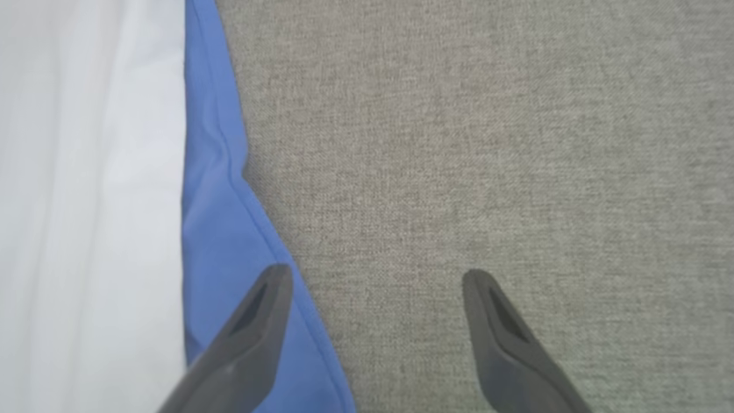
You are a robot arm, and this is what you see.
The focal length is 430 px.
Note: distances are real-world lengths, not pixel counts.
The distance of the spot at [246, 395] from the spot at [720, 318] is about 4 inches.
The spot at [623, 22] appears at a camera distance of 5 inches.
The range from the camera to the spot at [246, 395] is 3 inches.
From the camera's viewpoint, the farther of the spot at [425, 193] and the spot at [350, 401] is the spot at [425, 193].
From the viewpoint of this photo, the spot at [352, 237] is 5 inches away.
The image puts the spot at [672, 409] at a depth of 4 inches.
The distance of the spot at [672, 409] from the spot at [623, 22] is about 4 inches.
